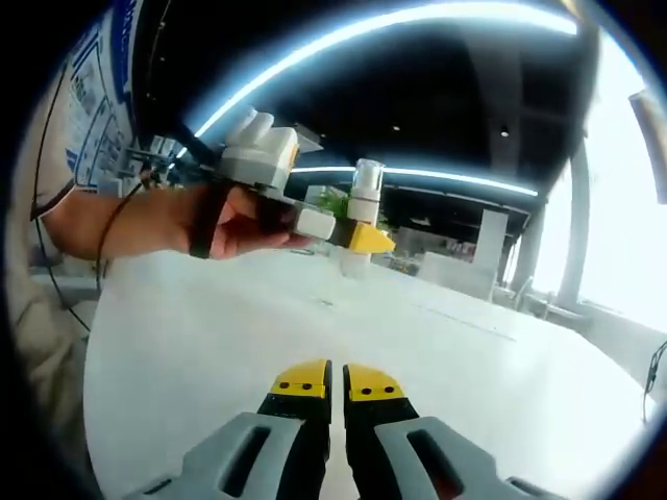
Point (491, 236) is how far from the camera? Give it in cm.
roughly 392 cm
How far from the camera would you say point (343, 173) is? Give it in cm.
roughly 464 cm
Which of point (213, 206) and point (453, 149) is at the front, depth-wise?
point (213, 206)
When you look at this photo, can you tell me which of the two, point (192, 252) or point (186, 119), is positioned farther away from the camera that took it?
point (186, 119)
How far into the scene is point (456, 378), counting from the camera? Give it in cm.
roughly 19 cm
